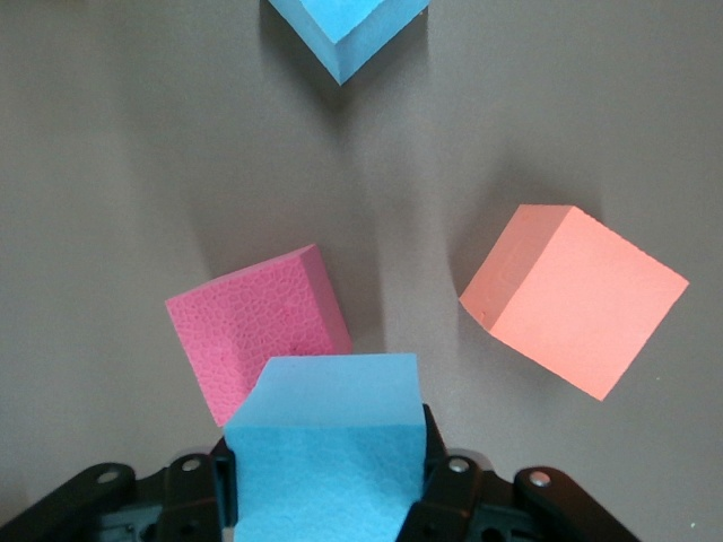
Q: Starting at the orange block at pixel (563, 290) in the picture, which direction, right or left, leads horizontally to the pinkish-red block at pixel (269, 309)?
A: left
Q: If y counts upward from the bottom of the image, does max(y of the orange block at pixel (563, 290), y of the blue block at pixel (328, 435)) equal the y of the orange block at pixel (563, 290)?
A: yes
Q: Suppose the picture is rotated 270 degrees clockwise. Is the orange block at pixel (563, 290) then in the top or bottom half?
A: top
